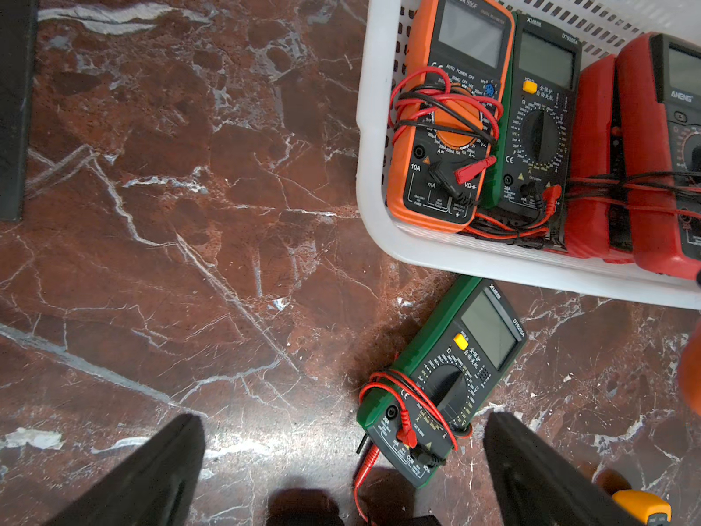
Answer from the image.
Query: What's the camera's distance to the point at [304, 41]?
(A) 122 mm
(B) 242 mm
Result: (B) 242 mm
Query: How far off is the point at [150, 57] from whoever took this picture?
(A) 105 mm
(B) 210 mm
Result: (B) 210 mm
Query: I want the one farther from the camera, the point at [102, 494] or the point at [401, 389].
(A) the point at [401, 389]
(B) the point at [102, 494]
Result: (A) the point at [401, 389]
